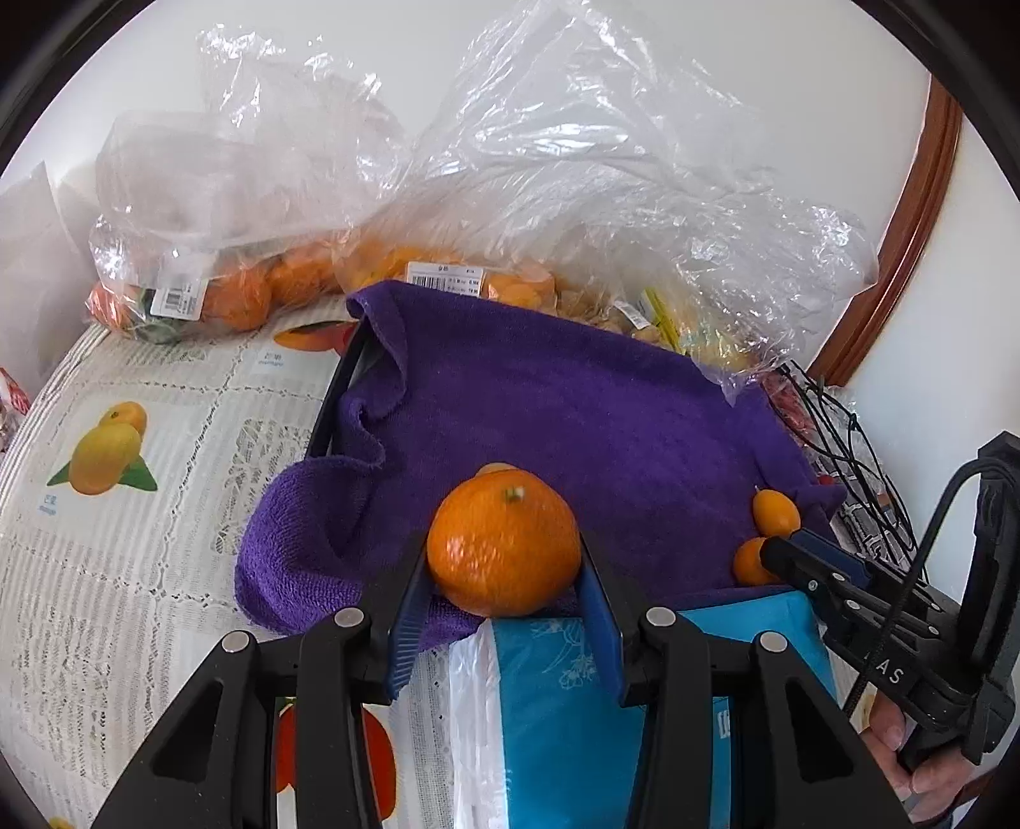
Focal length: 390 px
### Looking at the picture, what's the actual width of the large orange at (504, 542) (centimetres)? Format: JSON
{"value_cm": 3.8}

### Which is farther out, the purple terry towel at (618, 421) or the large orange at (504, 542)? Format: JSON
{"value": "purple terry towel"}

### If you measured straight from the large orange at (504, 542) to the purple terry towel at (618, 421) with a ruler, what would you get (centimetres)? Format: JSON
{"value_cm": 19.3}

